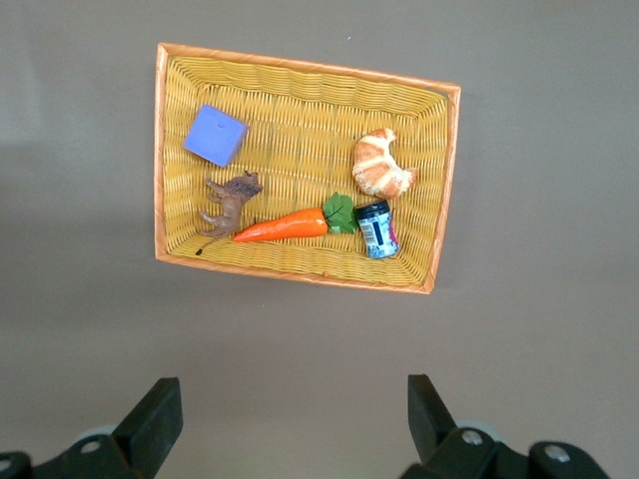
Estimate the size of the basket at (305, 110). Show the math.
True span ≈ 39.4 cm
Opposite edges: (155, 153), (450, 188)
Span in pixels = √((450 - 155)² + (188 - 153)²) = 297 px
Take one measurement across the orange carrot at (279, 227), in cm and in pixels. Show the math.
True span ≈ 13.0 cm
Opposite edges: (239, 233), (326, 220)
Span in pixels = √((326 - 239)² + (233 - 220)²) = 88 px
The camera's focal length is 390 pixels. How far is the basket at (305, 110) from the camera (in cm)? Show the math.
Depth = focal length × true span / span in pixels = 390 × 39.4 / 297 = 51.7 cm
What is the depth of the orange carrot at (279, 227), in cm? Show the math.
Depth = focal length × true span / span in pixels = 390 × 13.0 / 88 = 57.6 cm
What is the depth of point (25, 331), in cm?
61.6
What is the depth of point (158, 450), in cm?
12.7
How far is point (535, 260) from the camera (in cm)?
60.4
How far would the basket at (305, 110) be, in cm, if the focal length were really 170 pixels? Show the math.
Depth = focal length × true span / span in pixels = 170 × 39.4 / 297 = 22.6 cm
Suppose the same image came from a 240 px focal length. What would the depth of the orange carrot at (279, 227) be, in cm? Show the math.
Depth = focal length × true span / span in pixels = 240 × 13.0 / 88 = 35.5 cm
